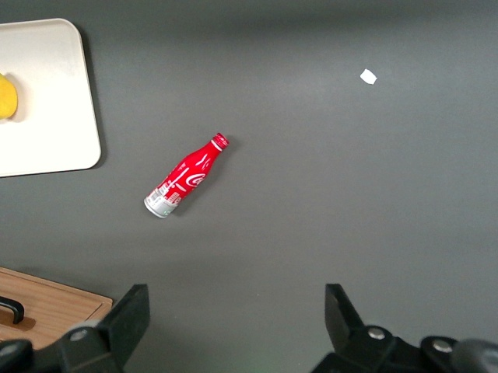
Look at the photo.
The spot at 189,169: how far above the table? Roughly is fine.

0.06 meters

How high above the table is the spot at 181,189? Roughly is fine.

0.06 meters

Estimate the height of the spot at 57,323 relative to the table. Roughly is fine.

0.10 meters

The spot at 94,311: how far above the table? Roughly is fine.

0.06 meters

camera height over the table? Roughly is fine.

0.58 meters

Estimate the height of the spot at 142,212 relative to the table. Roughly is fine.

0.00 meters

